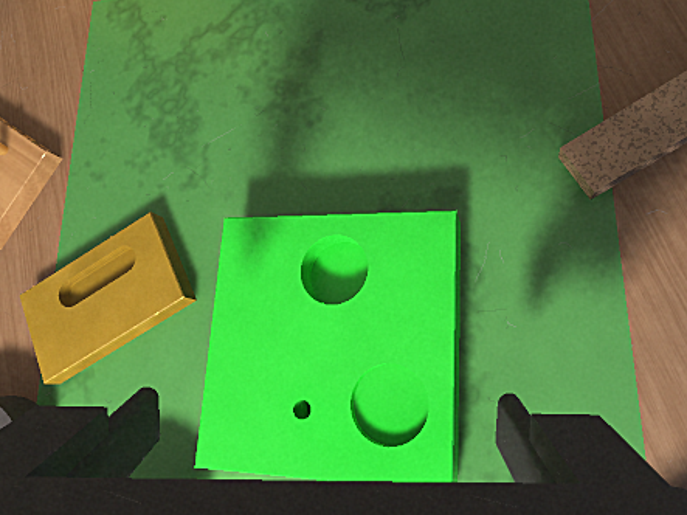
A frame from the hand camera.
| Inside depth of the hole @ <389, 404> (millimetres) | 4 |
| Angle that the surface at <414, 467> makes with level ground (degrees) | 0 |
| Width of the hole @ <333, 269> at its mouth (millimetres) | 28 |
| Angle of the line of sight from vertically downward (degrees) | 22 |
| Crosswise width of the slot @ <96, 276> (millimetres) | 14 |
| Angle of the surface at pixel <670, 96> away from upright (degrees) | 90 |
